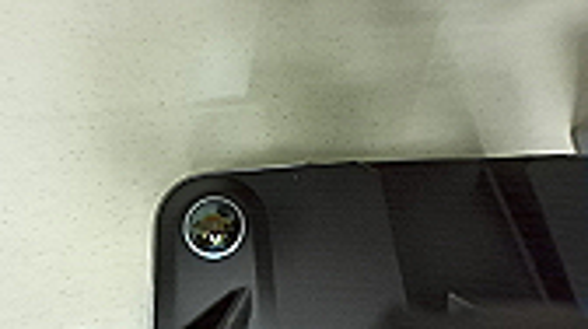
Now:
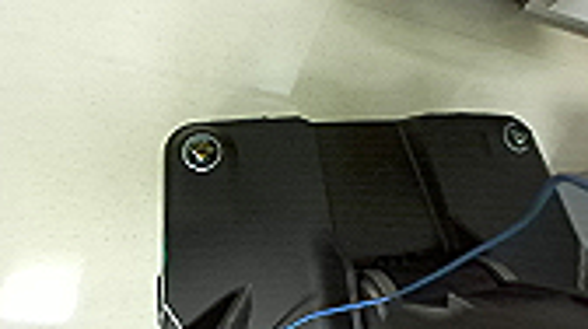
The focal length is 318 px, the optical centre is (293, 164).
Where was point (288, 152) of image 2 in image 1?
[346, 219]
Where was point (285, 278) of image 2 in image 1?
out of view
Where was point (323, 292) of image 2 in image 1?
out of view
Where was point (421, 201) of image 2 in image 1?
[531, 286]
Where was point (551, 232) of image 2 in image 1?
out of view
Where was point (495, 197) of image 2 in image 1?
out of view
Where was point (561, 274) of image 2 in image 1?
out of view
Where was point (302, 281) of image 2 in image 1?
out of view
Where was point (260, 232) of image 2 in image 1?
out of view
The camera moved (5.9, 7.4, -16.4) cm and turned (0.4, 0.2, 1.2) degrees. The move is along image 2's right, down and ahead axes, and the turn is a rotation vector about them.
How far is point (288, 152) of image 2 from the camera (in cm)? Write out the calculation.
Match in image 1: (346, 219)
Lens distortion: small
Without the rotation = (346, 219) rotated by (-0.4, -0.2, -1.2) degrees = (346, 220)
Shift in y = 220 - 152 = 68 px
Pixels from centre = 220 - 164 = 56 px
Depth = (focal length * move down - pixels from centre * move ahead) / shift = (318 * 7.4 - 56 * (-16.4)) / 68 = (2353.2 - (-918.4)) / 68 = 3271.6 / 68 = 48.1 cm
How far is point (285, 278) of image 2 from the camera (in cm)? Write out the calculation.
Match in image 1: out of view, so can't triangulate
Depth by eye ~ 41.3 cm
